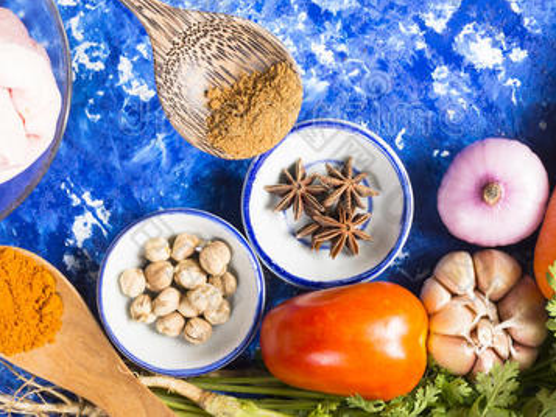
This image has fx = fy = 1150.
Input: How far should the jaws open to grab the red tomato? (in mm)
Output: 45mm
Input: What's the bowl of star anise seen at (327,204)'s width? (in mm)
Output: 76mm
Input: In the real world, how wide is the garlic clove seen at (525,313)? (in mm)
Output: 19mm
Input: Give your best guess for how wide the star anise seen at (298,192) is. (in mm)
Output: 23mm
